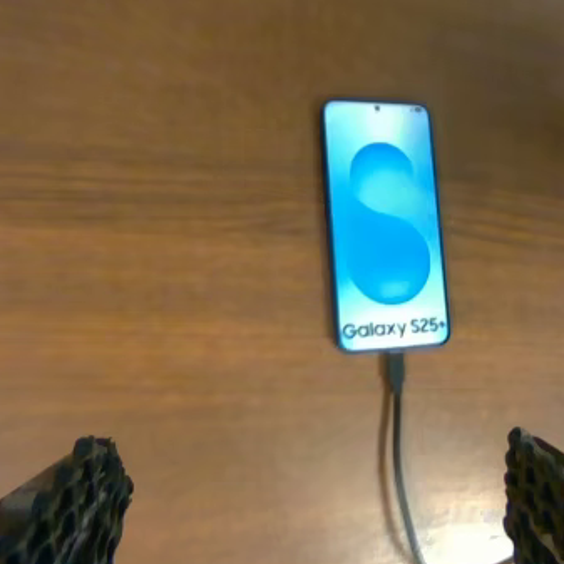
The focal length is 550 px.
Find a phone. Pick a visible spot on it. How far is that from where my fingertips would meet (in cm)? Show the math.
Where the fingertips would meet: pixel (315, 467), depth: about 9.5 cm
Phone: pixel (389, 265), depth: about 33.9 cm
Ahead = object depth - fingertip depth = 33.9 - 9.5 = 24.4 cm
Right of the fingertips: about 4.3 cm
Down from the fingertips: about -4.0 cm
Total distance = sqrt(ahead^2 + right^2 + down^2) = sqrt(24.4^2 + 4.3^2 + (-4.0)^2) = 25.1 cm
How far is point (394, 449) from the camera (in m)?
0.333
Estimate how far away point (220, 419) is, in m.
0.306
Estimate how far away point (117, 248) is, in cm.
30.0
